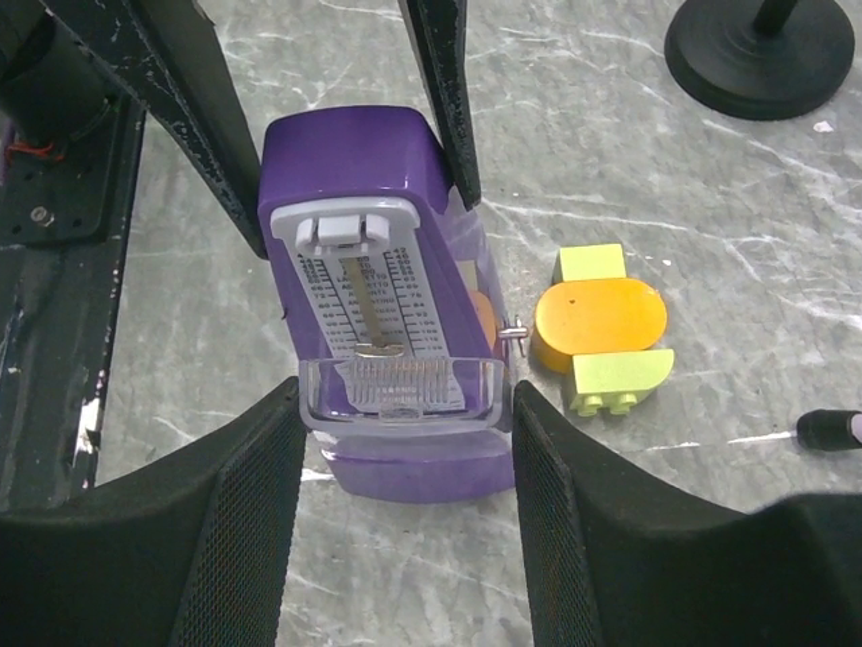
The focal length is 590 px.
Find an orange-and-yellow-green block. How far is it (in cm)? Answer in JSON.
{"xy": [601, 310], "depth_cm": 28.6}
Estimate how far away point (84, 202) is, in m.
0.367
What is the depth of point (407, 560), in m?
0.282
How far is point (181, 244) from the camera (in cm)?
36.1
